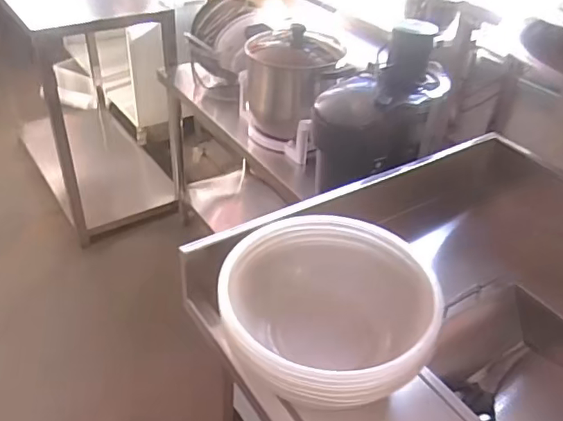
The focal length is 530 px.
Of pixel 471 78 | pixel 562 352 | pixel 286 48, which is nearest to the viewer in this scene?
pixel 562 352

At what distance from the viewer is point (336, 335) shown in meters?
0.787

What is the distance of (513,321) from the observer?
101.2 centimetres

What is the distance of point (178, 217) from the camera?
239.6 centimetres

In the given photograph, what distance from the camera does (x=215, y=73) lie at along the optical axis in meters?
1.885

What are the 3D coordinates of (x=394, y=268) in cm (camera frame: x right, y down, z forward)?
(16.9, 8.7, 80.1)

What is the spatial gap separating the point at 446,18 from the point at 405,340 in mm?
1091

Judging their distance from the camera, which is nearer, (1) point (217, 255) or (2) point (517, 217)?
(1) point (217, 255)

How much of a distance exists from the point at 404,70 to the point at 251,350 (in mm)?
737

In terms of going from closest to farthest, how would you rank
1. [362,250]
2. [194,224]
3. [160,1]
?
[362,250] < [194,224] < [160,1]

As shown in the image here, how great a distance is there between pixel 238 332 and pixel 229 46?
3.989 ft

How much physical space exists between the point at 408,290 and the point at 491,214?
0.582 m

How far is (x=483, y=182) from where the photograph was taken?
123.2cm

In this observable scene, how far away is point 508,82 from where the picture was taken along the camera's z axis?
5.316ft

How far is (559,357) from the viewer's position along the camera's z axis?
94.8 cm

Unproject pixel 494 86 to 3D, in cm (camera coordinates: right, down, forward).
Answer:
(66.7, -38.9, 166.7)

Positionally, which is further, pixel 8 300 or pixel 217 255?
pixel 8 300

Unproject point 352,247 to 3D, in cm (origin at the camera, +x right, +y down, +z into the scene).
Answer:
(11.1, 5.8, 83.3)

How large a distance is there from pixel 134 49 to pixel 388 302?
227.5 cm

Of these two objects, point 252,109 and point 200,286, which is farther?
point 252,109

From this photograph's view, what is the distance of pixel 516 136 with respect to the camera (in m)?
1.661

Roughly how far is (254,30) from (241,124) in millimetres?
296

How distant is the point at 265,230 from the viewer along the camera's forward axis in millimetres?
850
